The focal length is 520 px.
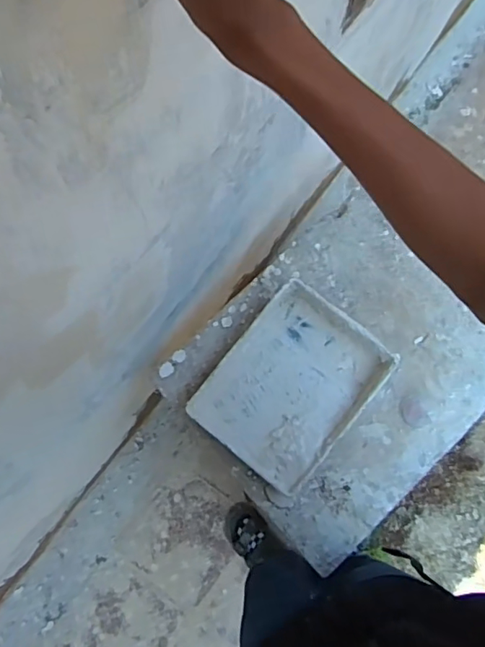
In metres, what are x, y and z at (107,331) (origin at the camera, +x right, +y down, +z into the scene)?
(-0.224, 0.013, 0.860)

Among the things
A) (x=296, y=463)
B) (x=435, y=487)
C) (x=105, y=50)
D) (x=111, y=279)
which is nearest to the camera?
(x=105, y=50)

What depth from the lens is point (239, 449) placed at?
105.9 cm

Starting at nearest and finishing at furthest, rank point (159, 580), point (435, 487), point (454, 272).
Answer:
point (454, 272)
point (159, 580)
point (435, 487)

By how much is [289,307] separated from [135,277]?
0.419 m

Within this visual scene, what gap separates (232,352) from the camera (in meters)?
1.083

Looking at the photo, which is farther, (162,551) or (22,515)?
(162,551)

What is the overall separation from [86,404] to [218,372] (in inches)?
10.63

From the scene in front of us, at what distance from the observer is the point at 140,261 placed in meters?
0.799

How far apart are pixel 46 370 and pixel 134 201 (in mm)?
287

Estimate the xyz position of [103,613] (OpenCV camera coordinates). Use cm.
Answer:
(-40.6, 84.7, 151.7)

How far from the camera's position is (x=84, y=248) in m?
0.644

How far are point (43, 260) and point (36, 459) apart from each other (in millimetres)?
544

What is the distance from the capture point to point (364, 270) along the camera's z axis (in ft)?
3.830

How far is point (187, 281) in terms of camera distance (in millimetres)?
1057

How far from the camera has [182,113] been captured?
644 mm

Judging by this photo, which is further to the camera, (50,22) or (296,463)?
(296,463)

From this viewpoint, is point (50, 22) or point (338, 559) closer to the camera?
point (50, 22)

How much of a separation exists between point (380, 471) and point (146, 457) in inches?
30.15

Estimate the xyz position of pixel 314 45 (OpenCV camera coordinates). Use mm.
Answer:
(48, -187, 349)

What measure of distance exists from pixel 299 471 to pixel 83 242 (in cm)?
65.1

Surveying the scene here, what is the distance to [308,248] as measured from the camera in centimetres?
116.2

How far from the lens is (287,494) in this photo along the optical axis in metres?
1.045
